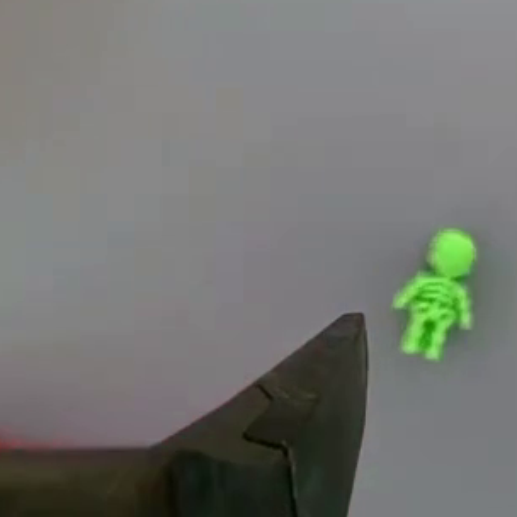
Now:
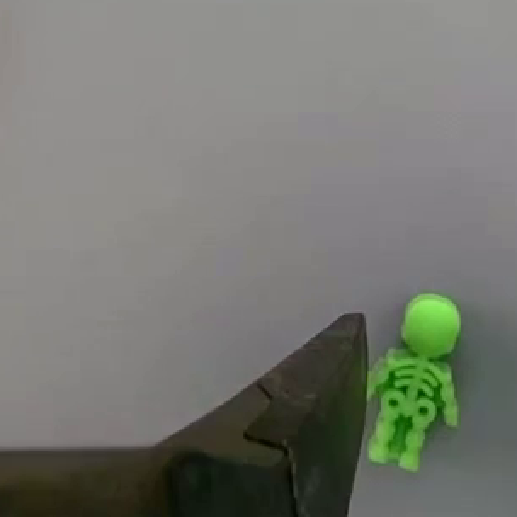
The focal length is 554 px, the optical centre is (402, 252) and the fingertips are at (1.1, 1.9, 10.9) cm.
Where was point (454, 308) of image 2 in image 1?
[472, 240]
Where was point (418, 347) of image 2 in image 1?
[442, 269]
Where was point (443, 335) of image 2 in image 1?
[462, 260]
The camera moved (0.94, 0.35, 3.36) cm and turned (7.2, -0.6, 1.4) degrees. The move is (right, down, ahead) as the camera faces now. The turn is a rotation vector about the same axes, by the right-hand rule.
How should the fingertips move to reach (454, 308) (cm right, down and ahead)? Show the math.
Match in image 1: (472, 240)
Lens distortion: small
With the camera's turn undone = (472, 240) rotated by (-7.2, 0.6, -1.4) degrees = (479, 308)
Parallax in x = 479 - 454 = 25 px
Pixels from centre = 479 - 402 = 77 px
Depth = (focal length × move right - pixels from centre × move ahead) / parallax = (554 × 0.94 - 77 × 3.36) / 25 = (520.76 - 258.72) / 25 = 262.04 / 25 = 10.5 cm
Right of the camera = (x - centre x) × depth / focal length = (454 - 402) × 10.5 / 554 = 1.0 cm
Down from the camera = (y - centre y) × depth / focal length = (308 - 252) × 10.5 / 554 = 1.1 cm
Offset = (right, down, depth) - fingertips = (1.0, 1.1, 10.5) - (1.1, 1.9, 10.9) = (-0.1, -0.8, -0.4) cm
Is that point where the fingertips would close? yes
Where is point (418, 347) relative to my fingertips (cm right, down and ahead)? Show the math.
Match in image 1: (442, 269)
Lens distortion: small
With the camera's turn undone = (442, 269) rotated by (-7.2, 0.6, -1.4) degrees = (450, 338)
Parallax in x = 450 - 418 = 32 px
Pixels from centre = 450 - 402 = 48 px
Depth = (focal length × move right - pixels from centre × move ahead) / parallax = (554 × 0.94 - 48 × 3.36) / 32 = (520.76 - 161.28) / 32 = 359.48 / 32 = 11.2 cm
Right of the camera = (x - centre x) × depth / focal length = (418 - 402) × 11.2 / 554 = 0.3 cm
Down from the camera = (y - centre y) × depth / focal length = (347 - 252) × 11.2 / 554 = 1.9 cm
Offset = (right, down, depth) - fingertips = (0.3, 1.9, 11.2) - (1.1, 1.9, 10.9) = (-0.8, 0.0, 0.3) cm
Is that point where the fingertips would close? yes
